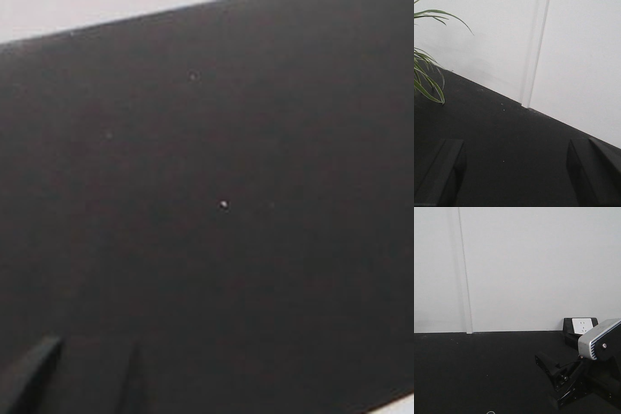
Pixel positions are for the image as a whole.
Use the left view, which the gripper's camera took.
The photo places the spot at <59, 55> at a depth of 63 cm.
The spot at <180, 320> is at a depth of 37 cm.
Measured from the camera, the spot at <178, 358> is 35 cm away.
